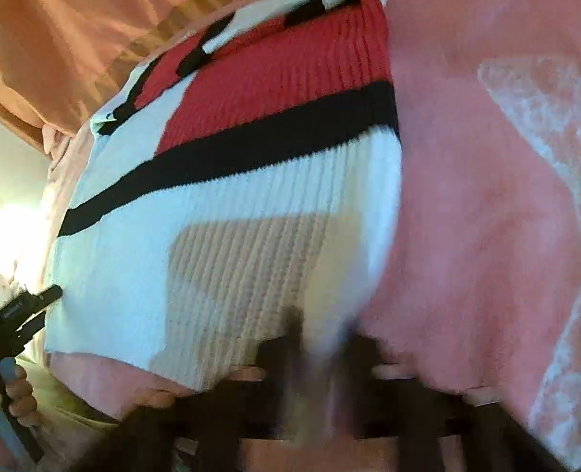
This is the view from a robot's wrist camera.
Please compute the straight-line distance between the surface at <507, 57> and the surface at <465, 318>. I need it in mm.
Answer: 194mm
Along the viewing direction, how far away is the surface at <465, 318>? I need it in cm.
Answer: 10.4cm
